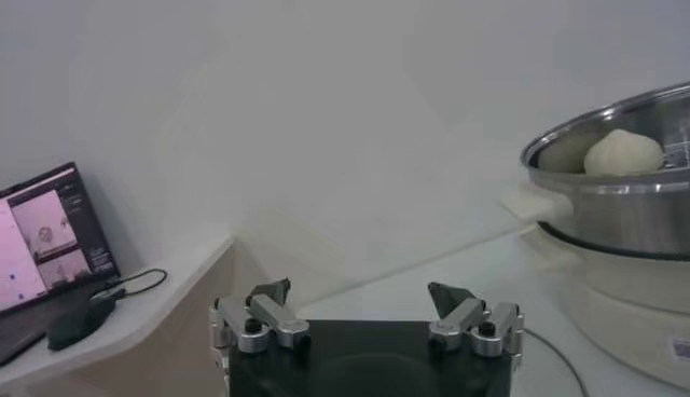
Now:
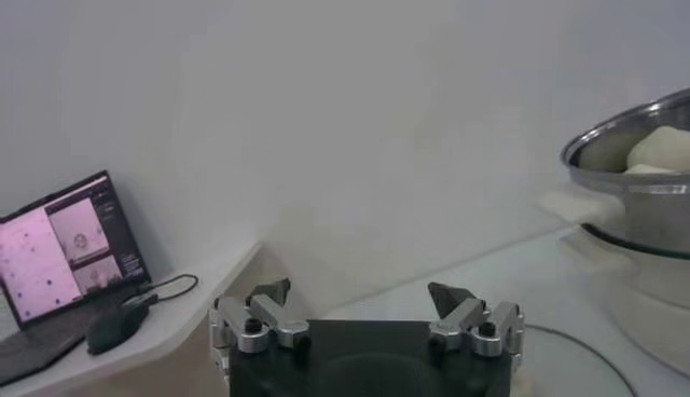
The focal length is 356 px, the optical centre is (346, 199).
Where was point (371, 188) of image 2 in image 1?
[344, 184]
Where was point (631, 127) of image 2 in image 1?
[587, 130]
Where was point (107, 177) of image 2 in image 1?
[74, 169]
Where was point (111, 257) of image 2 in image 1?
[78, 251]
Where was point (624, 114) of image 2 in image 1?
[580, 118]
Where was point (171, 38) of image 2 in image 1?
[143, 28]
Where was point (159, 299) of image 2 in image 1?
[126, 293]
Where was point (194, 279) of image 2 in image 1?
[163, 274]
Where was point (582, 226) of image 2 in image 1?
[539, 224]
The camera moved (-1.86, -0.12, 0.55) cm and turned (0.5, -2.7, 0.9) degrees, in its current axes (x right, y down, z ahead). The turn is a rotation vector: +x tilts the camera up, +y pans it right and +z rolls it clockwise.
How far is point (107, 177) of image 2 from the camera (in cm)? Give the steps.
Match in image 1: (74, 169)
Lens distortion: small
With the camera's turn undone = (74, 169) rotated by (-0.5, 2.7, -0.9) degrees = (99, 177)
Shift in x = 99 - 107 = -8 px, too small to triangulate
Depth ≈ 73.4 cm
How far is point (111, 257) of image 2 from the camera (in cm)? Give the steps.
Match in image 1: (78, 251)
Lens distortion: small
With the camera's turn undone = (78, 251) rotated by (-0.5, 2.7, -0.9) degrees = (104, 256)
Shift in x = 104 - 111 = -7 px, too small to triangulate
Depth ≈ 75.3 cm
